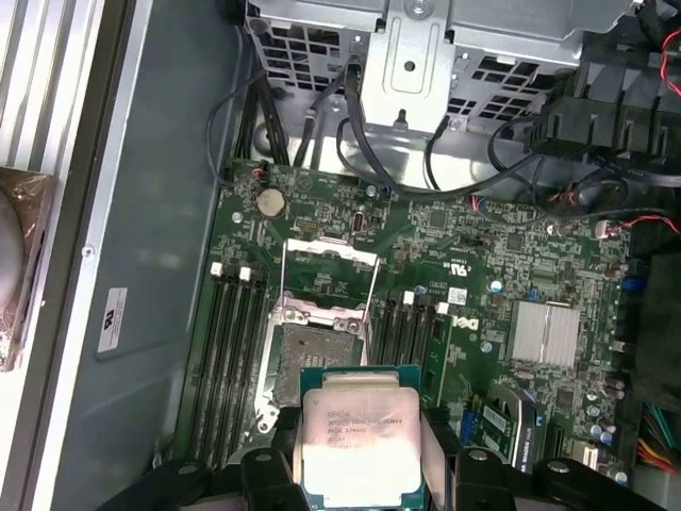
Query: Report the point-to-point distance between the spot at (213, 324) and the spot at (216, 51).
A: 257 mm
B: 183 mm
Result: B
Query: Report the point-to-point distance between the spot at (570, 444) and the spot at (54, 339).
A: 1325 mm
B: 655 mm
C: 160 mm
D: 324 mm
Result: D
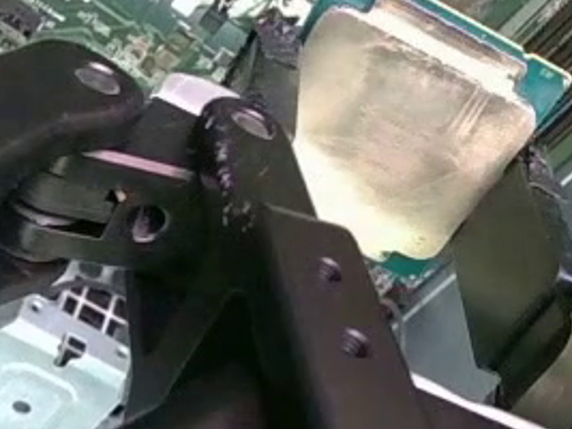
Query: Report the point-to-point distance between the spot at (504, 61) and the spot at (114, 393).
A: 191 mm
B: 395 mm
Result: A
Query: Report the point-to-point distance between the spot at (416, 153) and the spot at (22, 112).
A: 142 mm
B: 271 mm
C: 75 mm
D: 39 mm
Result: C
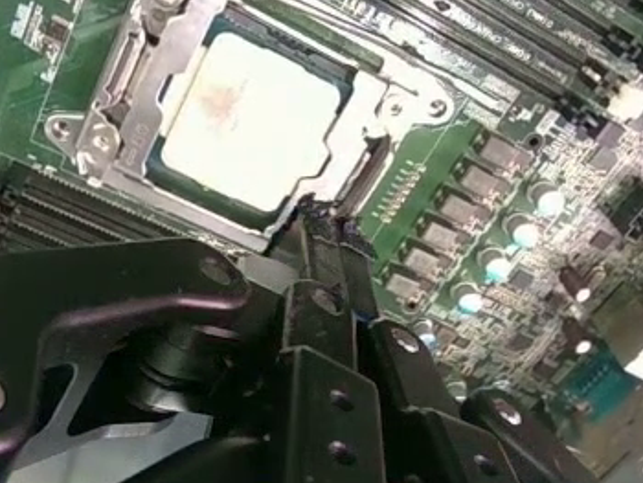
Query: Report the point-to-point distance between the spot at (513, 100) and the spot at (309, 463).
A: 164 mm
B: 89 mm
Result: A
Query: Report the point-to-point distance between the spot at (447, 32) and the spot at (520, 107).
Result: 32 mm
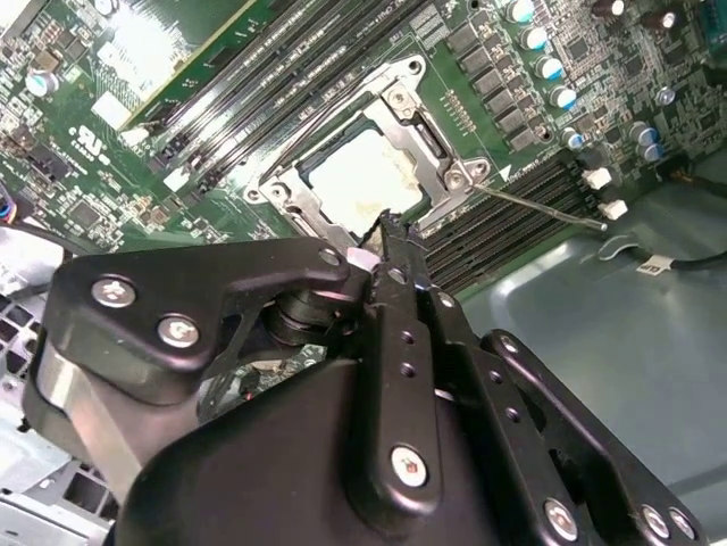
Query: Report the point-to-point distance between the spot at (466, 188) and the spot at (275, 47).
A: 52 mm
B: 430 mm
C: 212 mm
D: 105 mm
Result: D
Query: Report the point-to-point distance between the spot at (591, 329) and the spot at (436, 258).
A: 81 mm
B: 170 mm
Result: A
